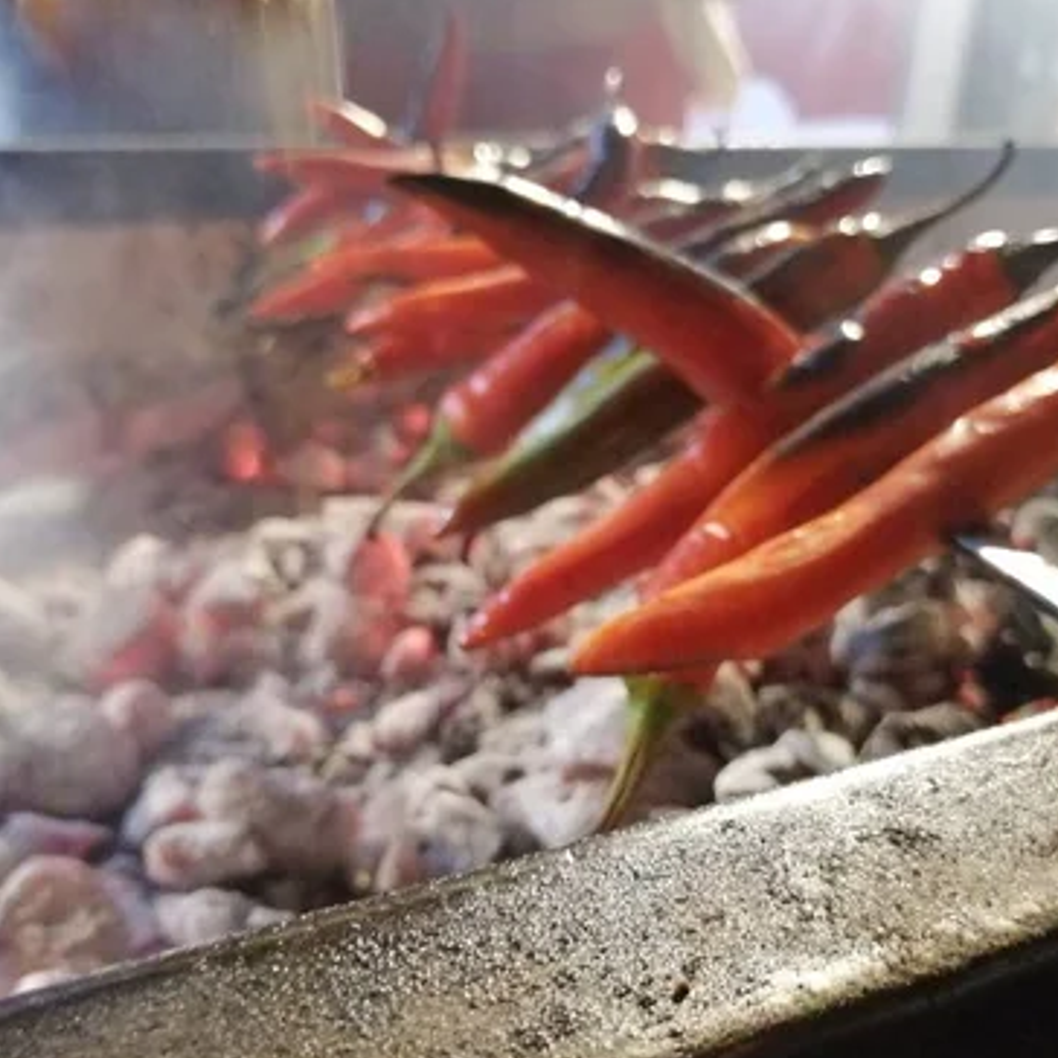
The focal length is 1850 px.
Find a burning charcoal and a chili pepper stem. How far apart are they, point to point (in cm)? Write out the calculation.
Burning charcoal: at (36, 934), depth ≈ 27.3 cm
Chili pepper stem: at (643, 739), depth ≈ 27.8 cm
Offset in the image plane ≈ 9.4 cm
Depth offset = 27.8 − 27.3 = 0.5 cm
Distance = √(offset in the image plane² + depth offset²) = √(9.4² + 0.5²) = 9.4 cm
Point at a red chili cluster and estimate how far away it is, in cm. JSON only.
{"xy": [716, 379], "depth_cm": 32.2}
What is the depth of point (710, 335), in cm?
31.9
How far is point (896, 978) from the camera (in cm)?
21.3
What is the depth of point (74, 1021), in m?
0.208
